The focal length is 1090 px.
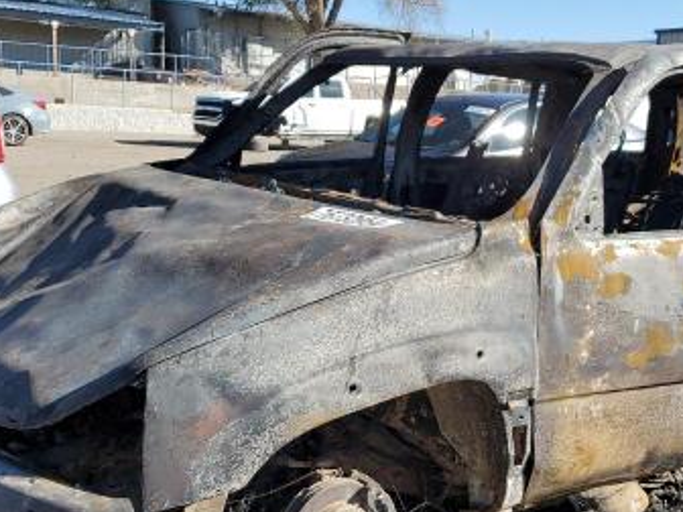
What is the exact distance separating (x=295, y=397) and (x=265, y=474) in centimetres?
50

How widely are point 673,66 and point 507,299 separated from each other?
3.83 feet

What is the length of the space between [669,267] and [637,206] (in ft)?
5.38

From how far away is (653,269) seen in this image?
352 cm

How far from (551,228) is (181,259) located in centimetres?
112

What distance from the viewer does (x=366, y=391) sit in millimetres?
2901

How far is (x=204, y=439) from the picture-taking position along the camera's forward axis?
2666 millimetres

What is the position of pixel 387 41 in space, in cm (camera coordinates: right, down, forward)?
(21, -97, 502)

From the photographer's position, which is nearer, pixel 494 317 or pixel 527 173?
pixel 494 317

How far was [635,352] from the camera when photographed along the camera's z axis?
11.4ft

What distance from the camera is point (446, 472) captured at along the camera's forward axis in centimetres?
344

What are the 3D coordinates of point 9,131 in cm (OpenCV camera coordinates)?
(-682, -254, 2313)

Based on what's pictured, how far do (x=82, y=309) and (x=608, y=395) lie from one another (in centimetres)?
166

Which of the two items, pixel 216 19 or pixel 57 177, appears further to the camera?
pixel 216 19

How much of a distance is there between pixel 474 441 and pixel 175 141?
27.0 m

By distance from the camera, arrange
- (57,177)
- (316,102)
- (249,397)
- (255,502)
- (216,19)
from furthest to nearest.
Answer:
(216,19) → (316,102) → (57,177) → (255,502) → (249,397)

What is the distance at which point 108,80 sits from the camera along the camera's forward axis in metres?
37.6

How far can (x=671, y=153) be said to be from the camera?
537 cm

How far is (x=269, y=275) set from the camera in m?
3.02

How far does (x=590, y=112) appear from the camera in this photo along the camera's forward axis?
11.6 feet

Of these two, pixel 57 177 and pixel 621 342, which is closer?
pixel 621 342

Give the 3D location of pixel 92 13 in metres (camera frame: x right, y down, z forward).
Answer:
(-9.73, -9.48, 44.29)

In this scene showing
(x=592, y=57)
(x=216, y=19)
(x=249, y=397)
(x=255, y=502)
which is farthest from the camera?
(x=216, y=19)
